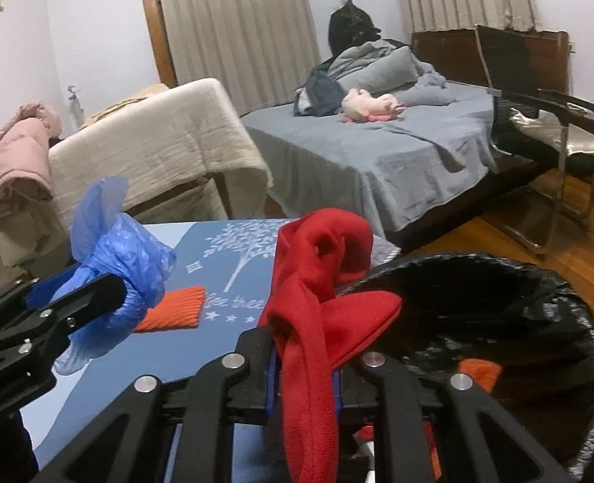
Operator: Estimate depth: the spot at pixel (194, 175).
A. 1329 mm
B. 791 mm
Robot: B
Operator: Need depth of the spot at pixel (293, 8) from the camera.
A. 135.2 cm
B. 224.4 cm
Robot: B
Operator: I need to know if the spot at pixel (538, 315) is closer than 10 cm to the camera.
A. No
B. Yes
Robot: A
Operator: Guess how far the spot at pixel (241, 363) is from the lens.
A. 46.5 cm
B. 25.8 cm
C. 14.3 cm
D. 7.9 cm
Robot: D
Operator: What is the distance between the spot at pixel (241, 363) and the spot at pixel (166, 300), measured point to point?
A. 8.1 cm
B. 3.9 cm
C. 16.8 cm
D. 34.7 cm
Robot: D
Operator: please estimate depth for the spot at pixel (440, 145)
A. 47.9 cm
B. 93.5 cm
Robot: B
